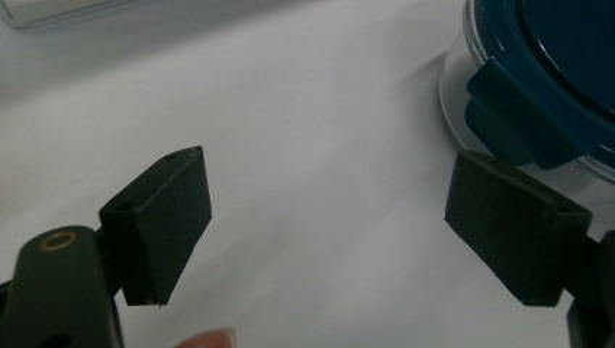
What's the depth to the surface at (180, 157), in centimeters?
Estimated at 9.2 cm.
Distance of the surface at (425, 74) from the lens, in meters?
About 0.213 m.
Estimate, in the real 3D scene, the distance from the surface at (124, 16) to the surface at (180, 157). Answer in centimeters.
roughly 15.0 cm
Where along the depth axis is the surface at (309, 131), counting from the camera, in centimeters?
Roughly 17.6 cm.
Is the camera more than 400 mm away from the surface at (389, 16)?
no
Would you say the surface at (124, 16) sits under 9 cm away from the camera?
no
